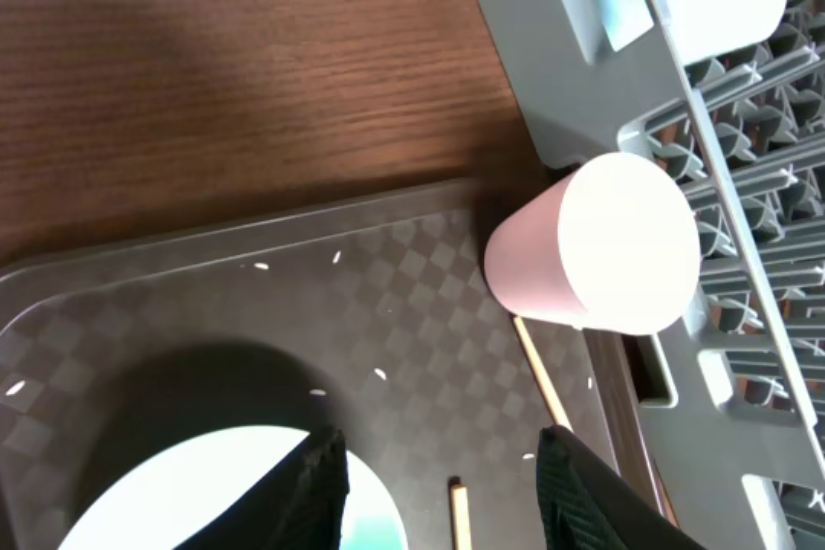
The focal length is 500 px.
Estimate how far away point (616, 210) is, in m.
0.20
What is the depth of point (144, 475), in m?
0.16
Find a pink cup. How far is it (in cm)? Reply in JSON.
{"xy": [592, 254], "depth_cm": 19.8}
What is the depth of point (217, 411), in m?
0.21
